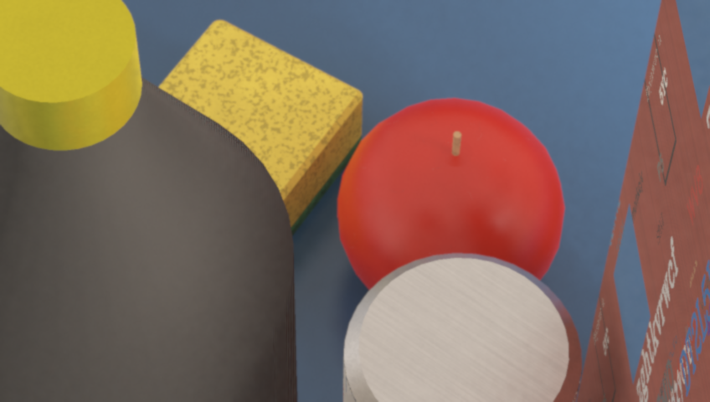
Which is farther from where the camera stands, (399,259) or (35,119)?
(399,259)

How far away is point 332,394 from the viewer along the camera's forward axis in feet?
2.339

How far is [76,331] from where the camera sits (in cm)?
43.4

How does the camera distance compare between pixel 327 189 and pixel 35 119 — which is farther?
pixel 327 189

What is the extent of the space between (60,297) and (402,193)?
0.261 m

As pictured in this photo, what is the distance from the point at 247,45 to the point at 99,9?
34.4 cm

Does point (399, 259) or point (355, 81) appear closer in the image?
point (399, 259)

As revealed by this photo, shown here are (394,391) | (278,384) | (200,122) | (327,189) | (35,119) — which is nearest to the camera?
(35,119)

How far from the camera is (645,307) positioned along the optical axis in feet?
1.804

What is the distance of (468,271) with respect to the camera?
59.7 centimetres

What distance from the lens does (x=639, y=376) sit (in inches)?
22.23

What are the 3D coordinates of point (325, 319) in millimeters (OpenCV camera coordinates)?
(-10, 41, 729)

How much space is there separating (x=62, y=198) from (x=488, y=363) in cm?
19.3

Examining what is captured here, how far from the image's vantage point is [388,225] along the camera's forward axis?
681 millimetres

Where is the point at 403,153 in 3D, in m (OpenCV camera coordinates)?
(0.016, -0.015, 0.685)

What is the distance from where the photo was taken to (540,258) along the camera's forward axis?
2.272 feet

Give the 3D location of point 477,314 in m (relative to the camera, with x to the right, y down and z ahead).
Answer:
(0.034, 0.032, 0.590)

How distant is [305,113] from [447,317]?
16.5cm

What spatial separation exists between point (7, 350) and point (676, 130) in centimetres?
16.5

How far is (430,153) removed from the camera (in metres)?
0.683

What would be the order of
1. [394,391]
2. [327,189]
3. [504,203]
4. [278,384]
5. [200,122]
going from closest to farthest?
[200,122], [278,384], [394,391], [504,203], [327,189]

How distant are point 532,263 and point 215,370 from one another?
10.07 inches

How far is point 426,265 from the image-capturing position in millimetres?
598
